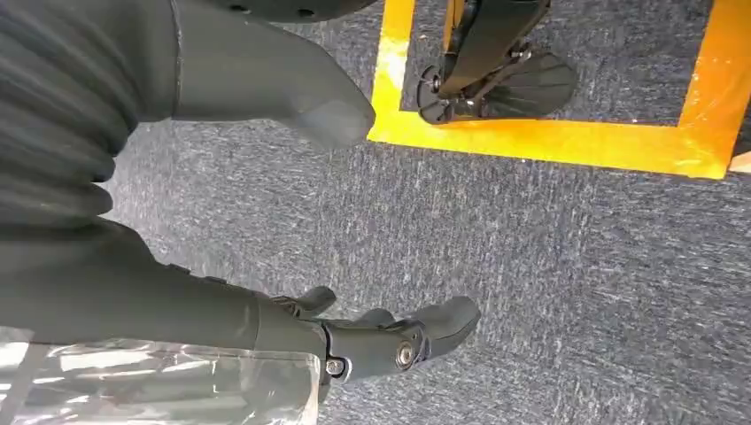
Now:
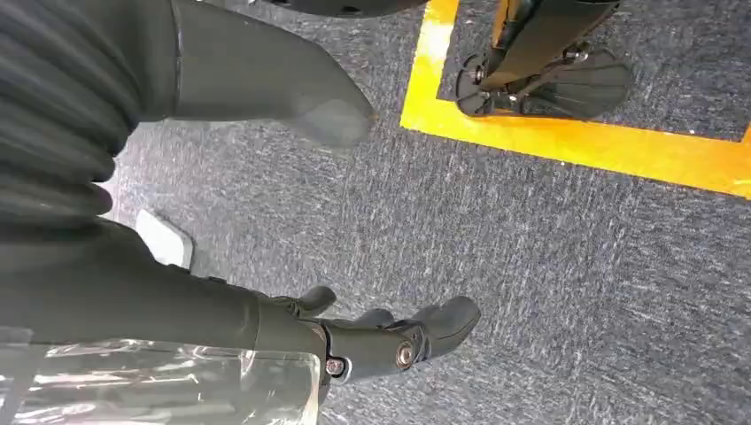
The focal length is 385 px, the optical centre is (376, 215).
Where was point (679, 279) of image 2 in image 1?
[641, 258]
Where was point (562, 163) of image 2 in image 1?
[523, 160]
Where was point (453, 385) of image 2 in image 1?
[443, 389]
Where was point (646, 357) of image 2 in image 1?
[620, 336]
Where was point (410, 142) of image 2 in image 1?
[378, 154]
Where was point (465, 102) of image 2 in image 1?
[427, 111]
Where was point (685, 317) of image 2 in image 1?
[650, 293]
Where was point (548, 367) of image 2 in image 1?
[532, 358]
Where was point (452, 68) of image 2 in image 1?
[412, 80]
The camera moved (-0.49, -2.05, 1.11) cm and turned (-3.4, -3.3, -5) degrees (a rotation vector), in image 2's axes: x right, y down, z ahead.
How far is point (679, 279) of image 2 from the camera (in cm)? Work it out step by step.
Same point in image 1: (641, 258)
Lens distortion: small
With the camera's turn undone = (641, 258) rotated by (3.4, 3.3, 5) degrees = (669, 261)
Disparity in y = 261 - 279 = -18 px
Pixels from centre = 261 - 215 = 46 px
Depth = (focal length * move down - pixels from centre * move ahead) / disparity = (385 * (-2.05) - 46 * 1.11) / (-18) = (-789.25 - 51.06) / (-18) = -840.31 / (-18) = 46.7 cm
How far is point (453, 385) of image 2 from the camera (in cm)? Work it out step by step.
Same point in image 1: (443, 389)
Lens distortion: small
With the camera's turn undone = (443, 389) rotated by (3.4, 3.3, 5) degrees = (450, 370)
Disparity in y = 370 - 385 = -15 px
Pixels from centre = 370 - 215 = 155 px
Depth = (focal length * move down - pixels from centre * move ahead) / disparity = (385 * (-2.05) - 155 * 1.11) / (-15) = (-789.25 - 172.05) / (-15) = -961.3 / (-15) = 64.1 cm
